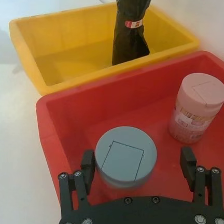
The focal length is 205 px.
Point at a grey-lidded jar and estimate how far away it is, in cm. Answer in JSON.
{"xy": [125, 156], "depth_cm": 16.6}
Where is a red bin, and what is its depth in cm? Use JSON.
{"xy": [60, 120], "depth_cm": 23.5}
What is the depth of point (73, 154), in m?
0.24
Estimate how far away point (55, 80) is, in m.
0.32
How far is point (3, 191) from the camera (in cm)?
21.7
